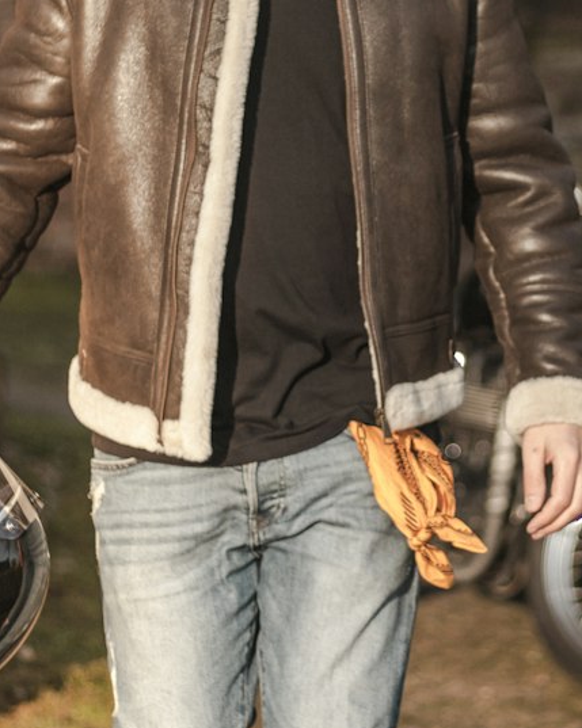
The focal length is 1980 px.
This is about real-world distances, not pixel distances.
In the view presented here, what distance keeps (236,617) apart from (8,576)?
35cm

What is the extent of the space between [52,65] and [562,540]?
9.29 feet

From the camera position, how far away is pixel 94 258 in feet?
9.27

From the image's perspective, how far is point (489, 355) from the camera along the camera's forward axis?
5.81 metres

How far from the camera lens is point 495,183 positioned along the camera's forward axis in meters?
2.94

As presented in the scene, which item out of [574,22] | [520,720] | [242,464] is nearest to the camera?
[242,464]

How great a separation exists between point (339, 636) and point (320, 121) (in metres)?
0.72

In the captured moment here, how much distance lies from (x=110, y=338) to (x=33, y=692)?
2.50 meters

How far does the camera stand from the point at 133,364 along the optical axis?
2.79m

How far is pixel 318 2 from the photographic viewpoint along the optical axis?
2781 millimetres

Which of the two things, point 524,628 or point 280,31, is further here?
point 524,628

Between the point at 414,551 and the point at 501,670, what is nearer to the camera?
the point at 414,551

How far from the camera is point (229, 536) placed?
9.12 feet

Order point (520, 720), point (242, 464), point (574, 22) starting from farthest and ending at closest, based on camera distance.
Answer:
1. point (574, 22)
2. point (520, 720)
3. point (242, 464)

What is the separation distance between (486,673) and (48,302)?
397 inches

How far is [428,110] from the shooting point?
9.11 ft

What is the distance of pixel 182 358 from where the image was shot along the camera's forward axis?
2.69 meters

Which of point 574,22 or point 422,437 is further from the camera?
point 574,22

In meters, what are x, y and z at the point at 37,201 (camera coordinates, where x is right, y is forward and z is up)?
(-0.39, 3.01, 0.25)

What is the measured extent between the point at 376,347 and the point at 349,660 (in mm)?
434

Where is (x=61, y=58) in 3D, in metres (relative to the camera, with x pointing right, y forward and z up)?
(-0.33, 2.86, 0.44)

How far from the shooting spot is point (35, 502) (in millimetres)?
3041

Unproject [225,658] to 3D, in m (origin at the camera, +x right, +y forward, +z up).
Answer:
(-0.09, 2.81, -0.41)
